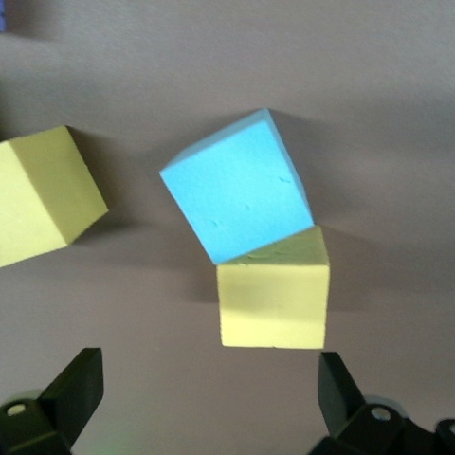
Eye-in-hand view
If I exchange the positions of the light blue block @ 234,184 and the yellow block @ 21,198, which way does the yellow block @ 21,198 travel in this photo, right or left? Right
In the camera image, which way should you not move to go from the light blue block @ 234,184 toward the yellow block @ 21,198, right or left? Right
